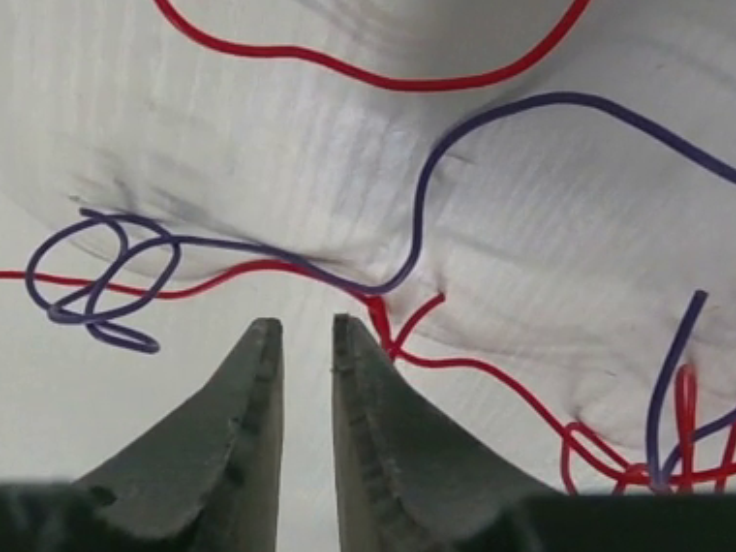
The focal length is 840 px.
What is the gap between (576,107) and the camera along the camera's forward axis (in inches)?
5.32

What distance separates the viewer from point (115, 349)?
0.809 feet

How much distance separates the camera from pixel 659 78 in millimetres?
127

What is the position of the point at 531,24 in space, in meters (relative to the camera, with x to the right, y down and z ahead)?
(0.024, -0.038, 0.126)

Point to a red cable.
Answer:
[305,57]

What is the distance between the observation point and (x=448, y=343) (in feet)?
0.64

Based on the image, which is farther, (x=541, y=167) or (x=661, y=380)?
(x=661, y=380)

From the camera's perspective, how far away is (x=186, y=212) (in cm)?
18.5

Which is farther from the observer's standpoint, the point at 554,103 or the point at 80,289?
the point at 80,289

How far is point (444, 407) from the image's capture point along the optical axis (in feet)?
0.71

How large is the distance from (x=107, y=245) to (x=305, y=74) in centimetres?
8.5

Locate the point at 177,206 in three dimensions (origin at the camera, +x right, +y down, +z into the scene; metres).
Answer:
(-0.044, -0.016, 0.185)

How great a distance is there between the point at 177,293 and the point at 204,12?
8.9 centimetres

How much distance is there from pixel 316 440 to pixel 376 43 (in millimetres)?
145

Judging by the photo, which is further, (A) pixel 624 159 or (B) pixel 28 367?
(B) pixel 28 367

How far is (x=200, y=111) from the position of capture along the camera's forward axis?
0.525 ft

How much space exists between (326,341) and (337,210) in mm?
49

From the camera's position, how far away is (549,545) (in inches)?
1.28
